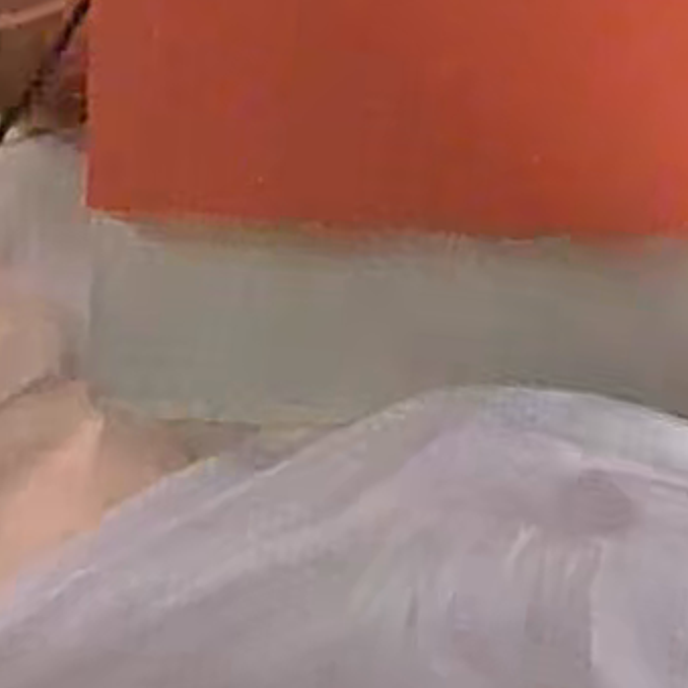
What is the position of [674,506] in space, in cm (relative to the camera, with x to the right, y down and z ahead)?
(9.6, 4.7, 40.8)

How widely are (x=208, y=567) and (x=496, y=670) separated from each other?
0.253ft

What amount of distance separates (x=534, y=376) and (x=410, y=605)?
28.9 centimetres

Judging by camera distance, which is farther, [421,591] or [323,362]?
[323,362]

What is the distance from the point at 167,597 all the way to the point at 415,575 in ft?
0.194

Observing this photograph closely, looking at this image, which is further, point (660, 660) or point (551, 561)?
point (551, 561)

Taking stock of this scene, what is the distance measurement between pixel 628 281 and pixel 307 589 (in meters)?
0.331

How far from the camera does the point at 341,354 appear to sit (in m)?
0.604

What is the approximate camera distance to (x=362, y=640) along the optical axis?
30.8 cm

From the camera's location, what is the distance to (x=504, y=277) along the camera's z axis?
0.620 meters

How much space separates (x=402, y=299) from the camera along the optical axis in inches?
24.25

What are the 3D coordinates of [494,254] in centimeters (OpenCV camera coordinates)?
(6.7, -4.0, 62.6)

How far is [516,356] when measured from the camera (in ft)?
1.991

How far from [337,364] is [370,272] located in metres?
0.046

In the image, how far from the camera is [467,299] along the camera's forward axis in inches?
24.32

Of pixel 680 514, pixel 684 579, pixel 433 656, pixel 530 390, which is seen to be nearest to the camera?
pixel 433 656

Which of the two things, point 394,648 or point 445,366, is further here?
point 445,366

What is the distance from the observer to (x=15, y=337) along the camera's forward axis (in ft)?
3.664

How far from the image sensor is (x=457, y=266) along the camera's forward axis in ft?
2.036

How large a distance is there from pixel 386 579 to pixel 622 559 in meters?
0.065

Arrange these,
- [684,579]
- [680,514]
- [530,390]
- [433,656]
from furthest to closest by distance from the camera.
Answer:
[530,390] → [680,514] → [684,579] → [433,656]

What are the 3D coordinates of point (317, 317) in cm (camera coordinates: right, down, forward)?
(-1.1, -1.1, 60.8)

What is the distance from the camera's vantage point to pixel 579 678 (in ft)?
0.989
